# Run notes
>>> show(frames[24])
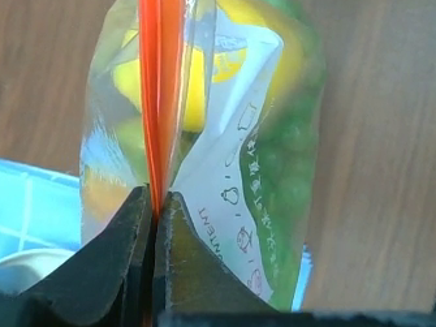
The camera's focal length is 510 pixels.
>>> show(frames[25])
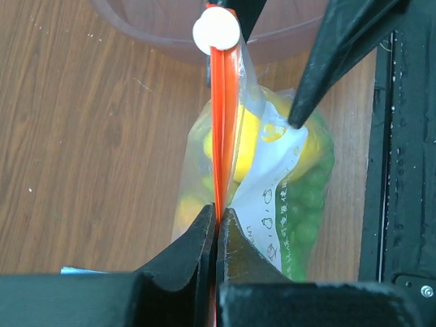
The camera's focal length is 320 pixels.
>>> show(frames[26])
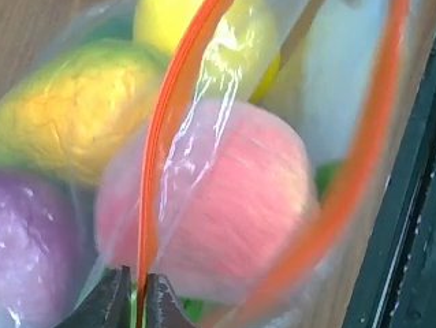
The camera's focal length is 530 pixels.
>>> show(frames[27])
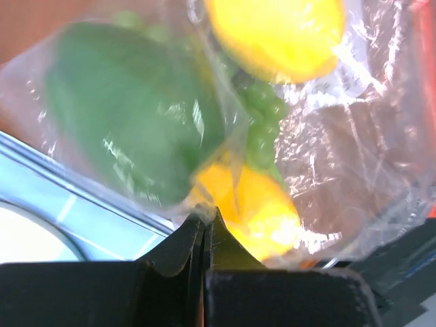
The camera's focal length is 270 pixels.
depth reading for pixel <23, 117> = 21.1 centimetres.
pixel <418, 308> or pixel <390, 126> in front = Pixel <390, 126>.
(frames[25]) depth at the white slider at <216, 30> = 11.6 centimetres.
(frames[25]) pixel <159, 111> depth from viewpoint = 48.2 centimetres.
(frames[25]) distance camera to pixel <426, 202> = 36.9 centimetres.
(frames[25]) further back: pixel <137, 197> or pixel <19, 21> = Pixel <19, 21>.
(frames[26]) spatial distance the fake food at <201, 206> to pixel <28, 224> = 6.8 centimetres.
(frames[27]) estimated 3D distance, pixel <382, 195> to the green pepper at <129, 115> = 21.4 centimetres.
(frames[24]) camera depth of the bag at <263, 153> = 19.4 centimetres.
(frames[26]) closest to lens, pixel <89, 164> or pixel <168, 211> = Pixel <168, 211>.
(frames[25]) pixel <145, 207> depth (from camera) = 45.9 centimetres.
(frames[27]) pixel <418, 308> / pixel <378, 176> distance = 21.2 centimetres.
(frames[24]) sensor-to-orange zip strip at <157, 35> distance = 11.7 centimetres.
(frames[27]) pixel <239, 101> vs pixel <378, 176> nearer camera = Pixel <239, 101>.
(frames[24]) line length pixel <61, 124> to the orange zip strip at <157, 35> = 31.9 centimetres.
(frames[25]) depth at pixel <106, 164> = 48.7 centimetres.
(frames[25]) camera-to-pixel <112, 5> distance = 48.8 centimetres.
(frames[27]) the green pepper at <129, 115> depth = 19.4 centimetres.
